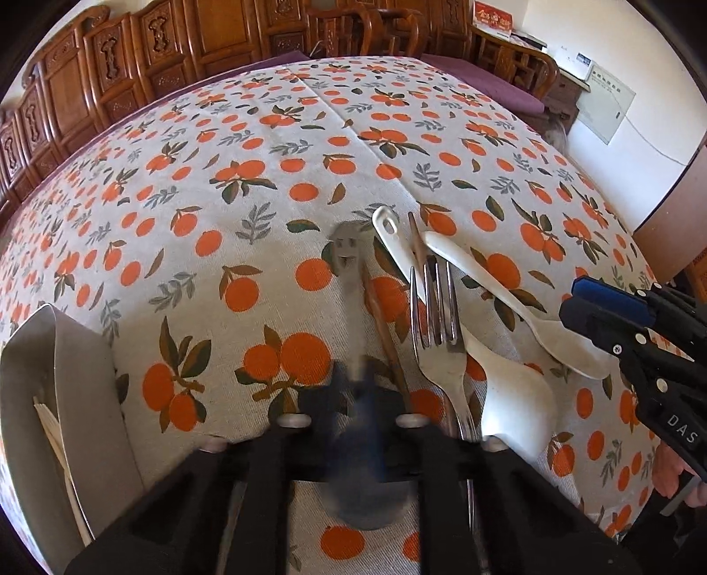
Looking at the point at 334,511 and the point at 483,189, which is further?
the point at 483,189

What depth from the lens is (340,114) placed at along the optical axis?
9.64 inches

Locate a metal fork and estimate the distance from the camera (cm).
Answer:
[435, 327], 13.5 cm

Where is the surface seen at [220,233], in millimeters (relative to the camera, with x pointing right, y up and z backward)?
(-91, 46, -166)

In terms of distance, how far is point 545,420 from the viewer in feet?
0.335

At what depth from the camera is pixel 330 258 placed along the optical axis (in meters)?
0.159

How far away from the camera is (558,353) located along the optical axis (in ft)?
0.424

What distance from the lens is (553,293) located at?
0.517 ft

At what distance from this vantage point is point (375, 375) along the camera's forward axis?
0.428 feet

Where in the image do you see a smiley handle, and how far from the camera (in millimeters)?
[348,261], 159 millimeters

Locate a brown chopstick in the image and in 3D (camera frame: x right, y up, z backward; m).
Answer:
(384,336), at (0.016, -0.019, -0.140)

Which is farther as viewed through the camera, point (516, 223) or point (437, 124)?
point (437, 124)

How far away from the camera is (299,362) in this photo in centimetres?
13.2

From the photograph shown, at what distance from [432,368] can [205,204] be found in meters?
0.194

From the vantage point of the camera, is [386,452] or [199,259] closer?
[386,452]

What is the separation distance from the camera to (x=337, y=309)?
0.477 ft

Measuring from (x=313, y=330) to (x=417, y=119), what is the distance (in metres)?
0.261

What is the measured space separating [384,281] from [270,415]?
94 millimetres

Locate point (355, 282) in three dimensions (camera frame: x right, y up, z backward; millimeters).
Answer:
(1, 10, -153)

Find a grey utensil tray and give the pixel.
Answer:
(74, 381)

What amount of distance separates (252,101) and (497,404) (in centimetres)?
40.0
